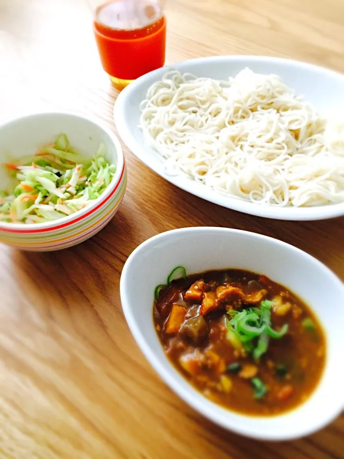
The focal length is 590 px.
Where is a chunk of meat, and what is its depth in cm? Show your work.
Location: (239, 293)
Endpoints: (216, 292), (263, 297)
Size in the image = √((263 - 216)² + (297 - 292)²) = 47 px
Real size ≈ 3.4 cm
Depth = focal length × real size / size in the image = 590 × 3.4 / 47 = 42.7 cm
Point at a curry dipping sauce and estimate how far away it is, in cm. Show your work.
Location: (241, 340)
Endpoints: (156, 291), (317, 383)
Size in the image = √((317 - 156)² + (383 - 291)²) = 185 px
Real size ≈ 12.3 cm
Depth = focal length × real size / size in the image = 590 × 12.3 / 185 = 39.2 cm
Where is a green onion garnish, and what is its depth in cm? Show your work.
Location: (253, 329)
Endpoints: (227, 336), (286, 323)
Size in the image = √((286 - 227)² + (336 - 323)²) = 60 px
Real size ≈ 4.0 cm
Depth = focal length × real size / size in the image = 590 × 4.0 / 60 = 39.3 cm
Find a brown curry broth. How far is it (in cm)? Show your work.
Location: (279, 351)
Endpoints: (155, 308), (318, 379)
Size in the image = √((318 - 155)² + (379 - 308)²) = 178 px
Real size ≈ 11.6 cm
Depth = focal length × real size / size in the image = 590 × 11.6 / 178 = 38.4 cm
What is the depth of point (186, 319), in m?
0.41
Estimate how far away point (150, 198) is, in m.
0.53
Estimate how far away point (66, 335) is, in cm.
43.9
